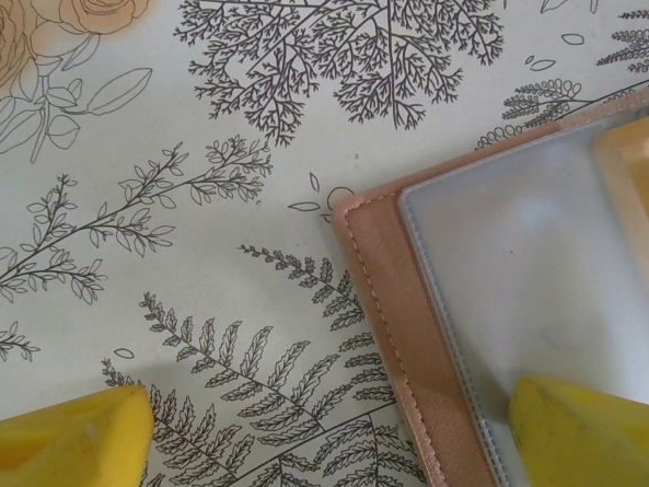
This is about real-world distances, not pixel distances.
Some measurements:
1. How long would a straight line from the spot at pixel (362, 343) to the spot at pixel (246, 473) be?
roughly 4.3 cm
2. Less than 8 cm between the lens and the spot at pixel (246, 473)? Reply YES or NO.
NO
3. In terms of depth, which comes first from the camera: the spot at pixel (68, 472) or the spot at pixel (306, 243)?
the spot at pixel (68, 472)
